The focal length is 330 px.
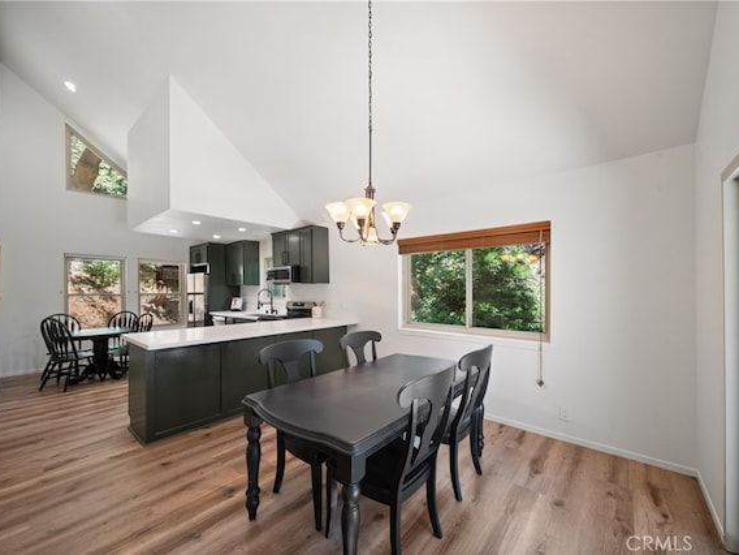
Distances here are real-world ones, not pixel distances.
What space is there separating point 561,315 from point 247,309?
5661 millimetres

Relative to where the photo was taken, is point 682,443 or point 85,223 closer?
point 682,443

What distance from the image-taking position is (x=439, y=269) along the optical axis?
388 centimetres

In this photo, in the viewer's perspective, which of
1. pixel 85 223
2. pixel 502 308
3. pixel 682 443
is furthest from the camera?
pixel 85 223

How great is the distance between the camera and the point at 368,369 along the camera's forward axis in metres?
2.48

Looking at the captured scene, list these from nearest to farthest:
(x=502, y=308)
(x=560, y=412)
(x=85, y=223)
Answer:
1. (x=560, y=412)
2. (x=502, y=308)
3. (x=85, y=223)

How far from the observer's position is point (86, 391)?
432 centimetres

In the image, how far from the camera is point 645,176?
2441mm

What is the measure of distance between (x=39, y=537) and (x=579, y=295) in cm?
387

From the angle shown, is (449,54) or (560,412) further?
(560,412)

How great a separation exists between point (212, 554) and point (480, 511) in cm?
148

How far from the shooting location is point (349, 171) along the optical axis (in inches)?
149

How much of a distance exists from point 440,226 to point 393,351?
164cm

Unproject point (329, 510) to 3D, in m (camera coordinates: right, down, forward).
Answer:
(-0.21, 1.25, 1.78)

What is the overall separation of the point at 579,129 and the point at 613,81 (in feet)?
1.27

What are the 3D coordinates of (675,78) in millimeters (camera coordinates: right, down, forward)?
(1907, -1232, 1994)

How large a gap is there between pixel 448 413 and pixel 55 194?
6.98 meters

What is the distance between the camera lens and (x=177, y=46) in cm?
323

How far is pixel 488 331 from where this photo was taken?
3.42 metres

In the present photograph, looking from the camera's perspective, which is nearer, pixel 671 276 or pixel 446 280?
pixel 671 276

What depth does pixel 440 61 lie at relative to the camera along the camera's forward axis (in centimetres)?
244

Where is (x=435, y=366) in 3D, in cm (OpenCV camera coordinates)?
(52, 69, 255)

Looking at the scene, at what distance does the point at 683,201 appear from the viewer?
7.51ft
